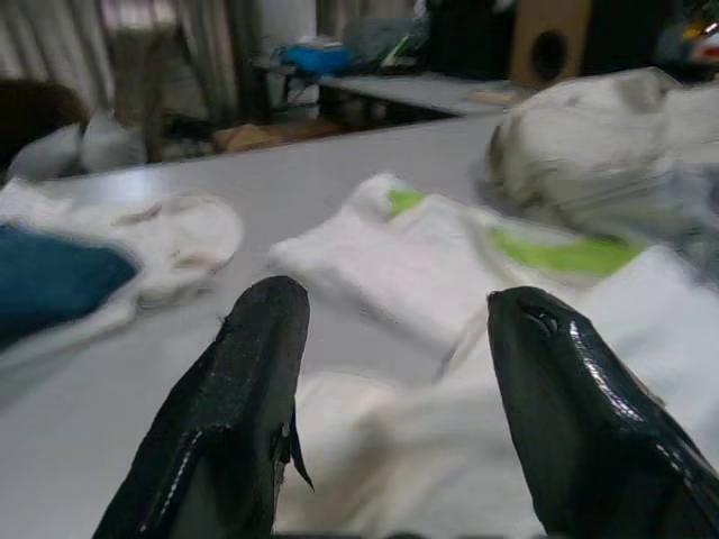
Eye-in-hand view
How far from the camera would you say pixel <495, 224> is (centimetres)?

40.5

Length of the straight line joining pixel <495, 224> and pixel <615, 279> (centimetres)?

16.8

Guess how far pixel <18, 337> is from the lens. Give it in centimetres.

30.1

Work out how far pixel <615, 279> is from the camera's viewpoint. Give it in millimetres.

245

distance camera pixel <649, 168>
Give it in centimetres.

32.3

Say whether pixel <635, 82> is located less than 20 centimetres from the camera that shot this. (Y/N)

N

